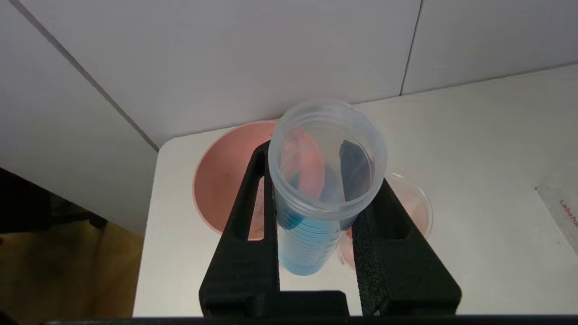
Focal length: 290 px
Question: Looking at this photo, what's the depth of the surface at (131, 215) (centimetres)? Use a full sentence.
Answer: The camera is separated from the surface at (131, 215) by 85.9 cm.

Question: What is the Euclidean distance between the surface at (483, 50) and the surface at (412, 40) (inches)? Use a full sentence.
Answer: The real-world distance between the surface at (483, 50) and the surface at (412, 40) is approximately 4.2 in.

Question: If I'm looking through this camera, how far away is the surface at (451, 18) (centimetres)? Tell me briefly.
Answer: The surface at (451, 18) is at a depth of 34.0 cm.

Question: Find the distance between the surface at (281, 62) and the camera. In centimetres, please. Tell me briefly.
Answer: The surface at (281, 62) sits 36.8 cm from the camera.

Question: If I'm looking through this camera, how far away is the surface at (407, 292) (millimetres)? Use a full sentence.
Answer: In this image, the depth of the surface at (407, 292) is roughly 64 mm.

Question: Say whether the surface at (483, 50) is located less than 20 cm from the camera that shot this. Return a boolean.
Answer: False

